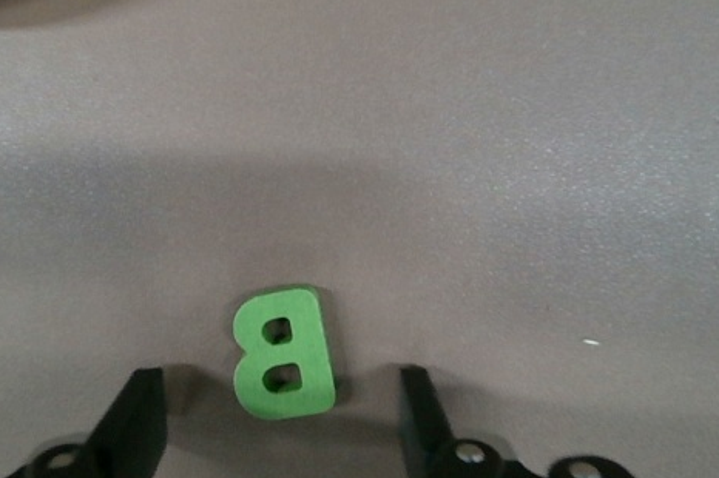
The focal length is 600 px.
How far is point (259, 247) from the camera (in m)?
0.159
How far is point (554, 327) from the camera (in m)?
0.152
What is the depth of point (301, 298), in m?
0.150
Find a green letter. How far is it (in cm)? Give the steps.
Location: (281, 380)
Edge pixels: (266, 293), (290, 417)
Size in pixels = √((290 − 266)² + (417 − 293)²) = 126 px
Physical size ≈ 3.2 cm
Distance = focal length × physical size ÷ size in pixels = 600 × 3.2 ÷ 126 = 15.2 cm
